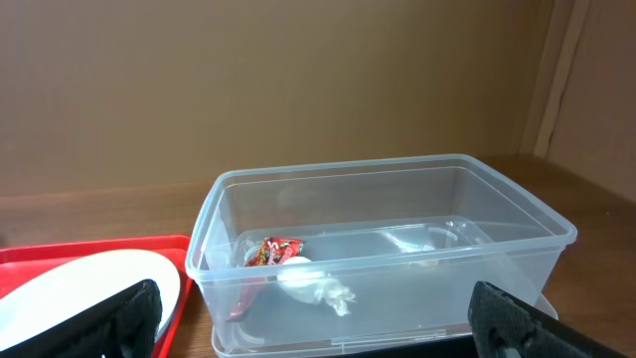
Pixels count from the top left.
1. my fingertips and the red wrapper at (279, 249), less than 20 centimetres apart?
No.
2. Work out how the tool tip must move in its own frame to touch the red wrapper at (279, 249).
4.4 centimetres to the left; 16.9 centimetres down; 24.7 centimetres forward.
